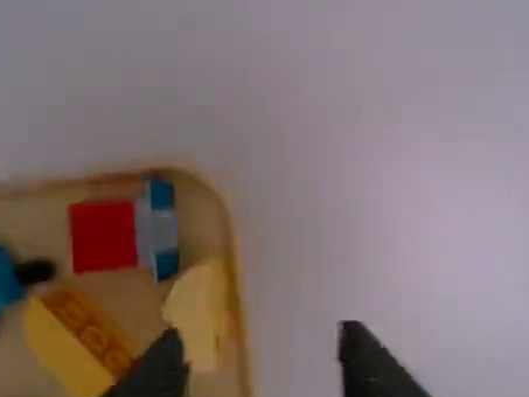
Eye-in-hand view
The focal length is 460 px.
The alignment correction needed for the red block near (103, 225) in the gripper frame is 75 mm to the left and 39 mm down.
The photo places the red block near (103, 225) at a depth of 213 mm.
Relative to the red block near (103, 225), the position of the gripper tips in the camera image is lower.
